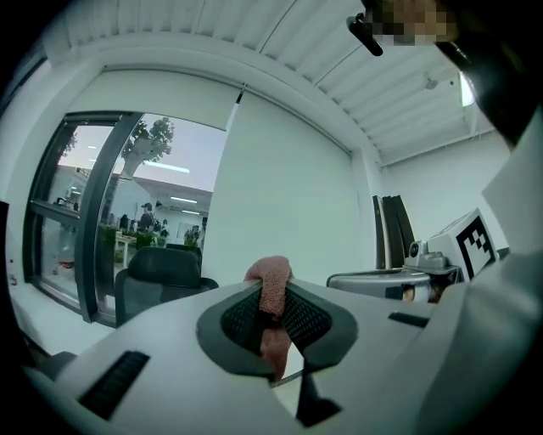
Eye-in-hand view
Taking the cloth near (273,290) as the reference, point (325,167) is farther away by 1.23 m.
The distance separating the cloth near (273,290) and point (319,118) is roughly 1.87 m.
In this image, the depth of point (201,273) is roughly 0.66 m.
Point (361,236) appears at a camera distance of 1.49 m.
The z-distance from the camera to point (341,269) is 1.20 m.
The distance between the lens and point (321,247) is 1.10 m.
